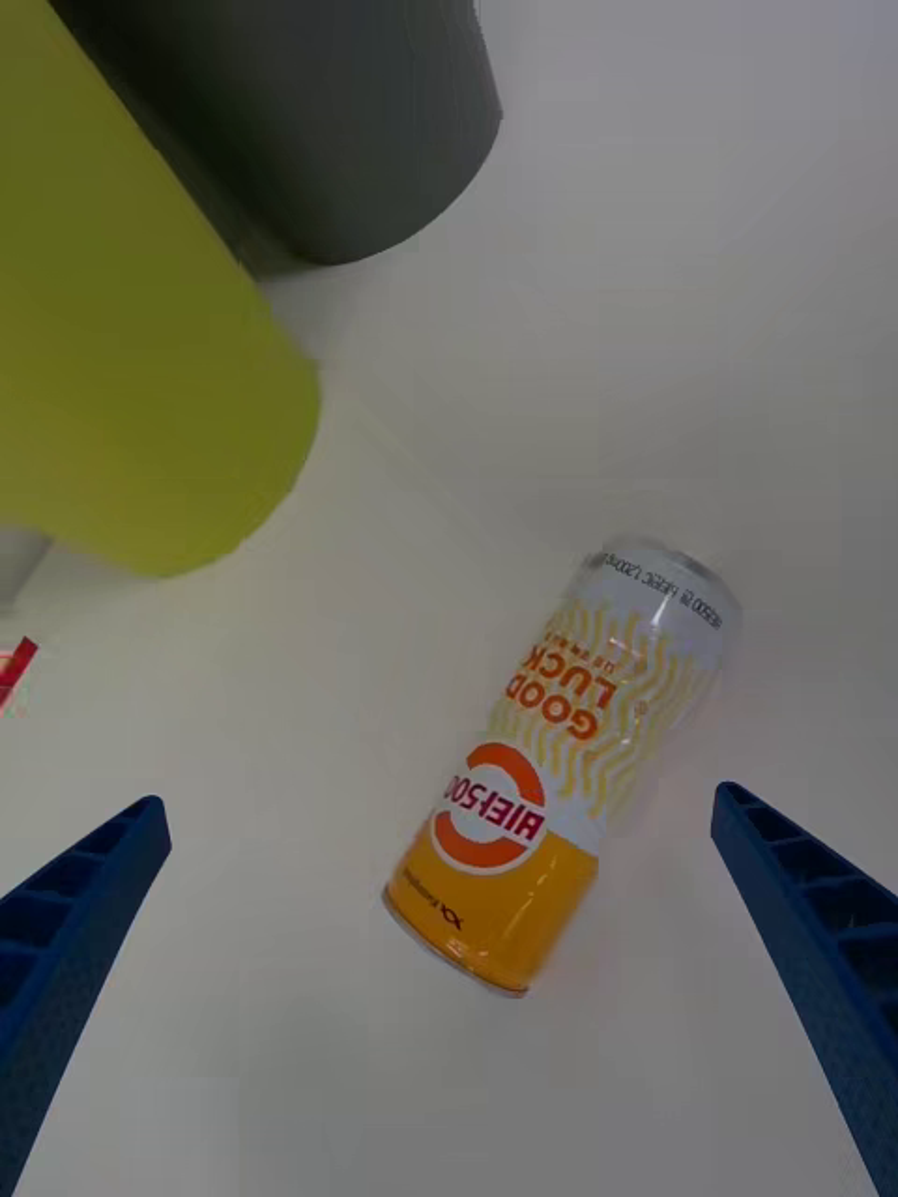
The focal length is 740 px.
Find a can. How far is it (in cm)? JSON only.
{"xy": [558, 760], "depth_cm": 20.7}
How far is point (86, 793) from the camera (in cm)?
35.3
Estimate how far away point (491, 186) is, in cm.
38.9
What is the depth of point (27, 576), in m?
0.450
